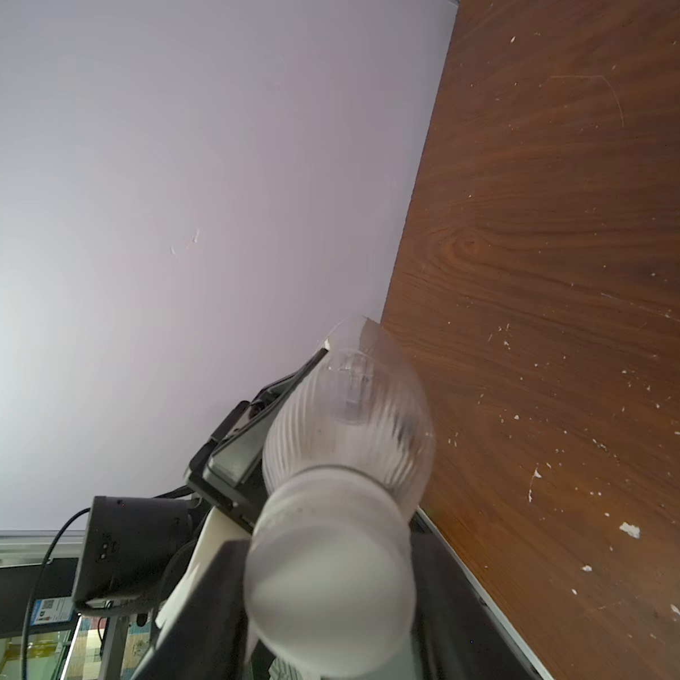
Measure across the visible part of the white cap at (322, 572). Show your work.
True span ~ 3.4 cm
Opposite edges: (245, 572), (412, 572)
Span in pixels = 412 - 245 = 167 px
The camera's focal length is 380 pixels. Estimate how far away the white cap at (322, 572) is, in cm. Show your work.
Distance = focal length * true span / span in pixels = 380 * 3.4 / 167 = 7.7 cm
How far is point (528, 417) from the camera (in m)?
0.375
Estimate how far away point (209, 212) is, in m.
0.596
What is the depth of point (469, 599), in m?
0.072
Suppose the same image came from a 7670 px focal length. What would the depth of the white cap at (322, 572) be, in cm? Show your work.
Distance = focal length * true span / span in pixels = 7670 * 3.4 / 167 = 156.2 cm
